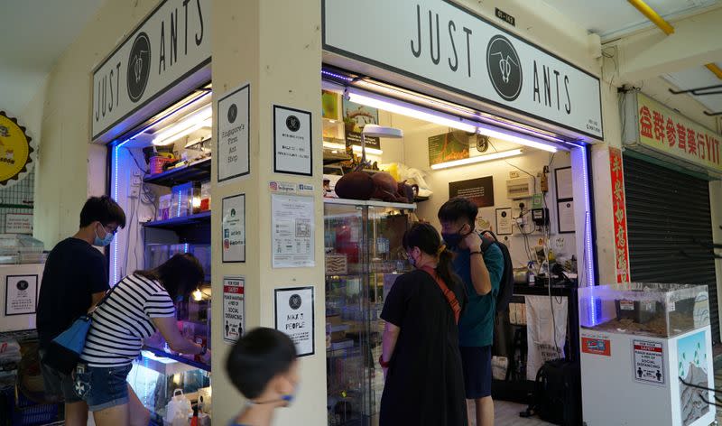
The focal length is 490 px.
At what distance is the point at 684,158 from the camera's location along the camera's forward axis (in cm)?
645

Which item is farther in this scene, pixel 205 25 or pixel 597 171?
pixel 597 171

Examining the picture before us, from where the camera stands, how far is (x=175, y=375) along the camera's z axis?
142 inches

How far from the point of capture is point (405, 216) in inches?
150

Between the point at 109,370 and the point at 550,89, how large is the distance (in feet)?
12.7

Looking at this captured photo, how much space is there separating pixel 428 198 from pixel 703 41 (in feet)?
12.0

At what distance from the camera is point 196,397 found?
3.64 meters

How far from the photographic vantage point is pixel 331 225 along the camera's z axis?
11.2ft

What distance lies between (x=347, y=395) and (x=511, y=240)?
11.5ft

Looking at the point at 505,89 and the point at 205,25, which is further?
the point at 505,89

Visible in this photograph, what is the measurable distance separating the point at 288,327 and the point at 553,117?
10.2 feet

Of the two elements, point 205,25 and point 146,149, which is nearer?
point 205,25

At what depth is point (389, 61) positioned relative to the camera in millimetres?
2877

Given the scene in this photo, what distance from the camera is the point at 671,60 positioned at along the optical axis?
4.54m

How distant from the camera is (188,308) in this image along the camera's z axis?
3.78 metres

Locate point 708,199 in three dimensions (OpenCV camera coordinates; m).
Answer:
(5.84, -0.23, 8.26)

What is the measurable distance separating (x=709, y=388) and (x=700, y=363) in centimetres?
23

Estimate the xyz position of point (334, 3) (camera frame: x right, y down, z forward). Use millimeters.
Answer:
(-140, -1105, 2594)

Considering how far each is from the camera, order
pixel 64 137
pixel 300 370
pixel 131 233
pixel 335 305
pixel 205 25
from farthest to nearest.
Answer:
pixel 64 137
pixel 131 233
pixel 335 305
pixel 205 25
pixel 300 370

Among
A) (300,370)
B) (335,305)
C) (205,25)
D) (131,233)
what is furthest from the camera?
(131,233)

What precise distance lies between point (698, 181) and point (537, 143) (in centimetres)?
498

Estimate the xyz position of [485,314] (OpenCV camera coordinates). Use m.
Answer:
(0.80, 0.65, 3.14)

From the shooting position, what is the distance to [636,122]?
17.2 ft
